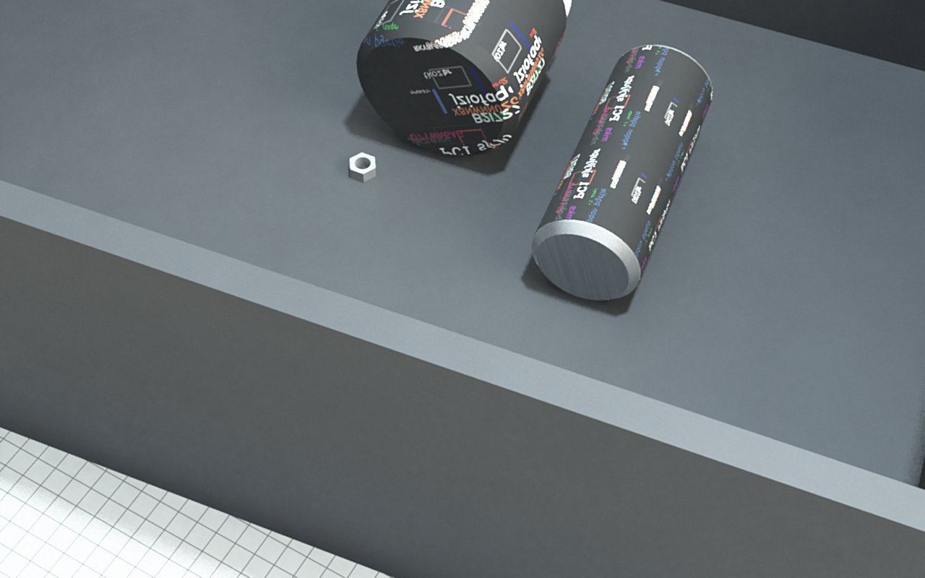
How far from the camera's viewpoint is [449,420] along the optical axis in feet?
1.434

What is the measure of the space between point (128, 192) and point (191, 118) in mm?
59

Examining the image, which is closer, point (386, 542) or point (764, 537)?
point (764, 537)

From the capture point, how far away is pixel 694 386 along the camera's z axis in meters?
0.609

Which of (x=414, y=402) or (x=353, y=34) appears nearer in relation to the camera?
(x=414, y=402)

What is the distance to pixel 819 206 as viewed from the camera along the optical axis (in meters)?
0.676

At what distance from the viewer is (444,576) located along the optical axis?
0.533m

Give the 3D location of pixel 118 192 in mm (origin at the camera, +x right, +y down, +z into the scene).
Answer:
(-175, -49, 675)

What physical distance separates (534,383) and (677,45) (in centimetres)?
38.8

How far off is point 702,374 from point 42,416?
0.293 m

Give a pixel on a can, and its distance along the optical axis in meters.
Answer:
(623, 174), 0.616 meters

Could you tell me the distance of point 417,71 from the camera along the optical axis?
64.7 cm

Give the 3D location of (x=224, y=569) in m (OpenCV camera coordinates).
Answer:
(-0.099, 0.117, 0.555)

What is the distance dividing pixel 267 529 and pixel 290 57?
0.287 meters

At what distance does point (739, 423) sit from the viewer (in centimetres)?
59.8

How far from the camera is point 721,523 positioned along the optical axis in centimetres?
42.1

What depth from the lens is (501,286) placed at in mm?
642

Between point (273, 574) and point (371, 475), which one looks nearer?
point (371, 475)
